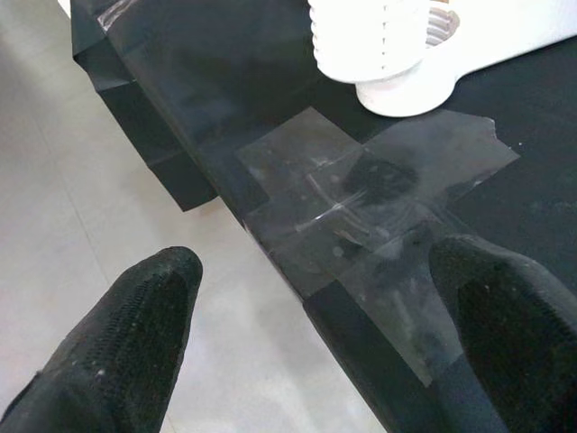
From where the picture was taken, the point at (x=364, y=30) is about 7 in away.
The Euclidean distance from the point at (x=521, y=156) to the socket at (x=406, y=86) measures 3 in.
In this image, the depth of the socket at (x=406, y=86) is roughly 8 in.
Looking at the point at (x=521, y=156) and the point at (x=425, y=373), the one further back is the point at (x=521, y=156).
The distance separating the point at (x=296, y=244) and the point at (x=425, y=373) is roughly 3 in.
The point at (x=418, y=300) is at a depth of 6 in.
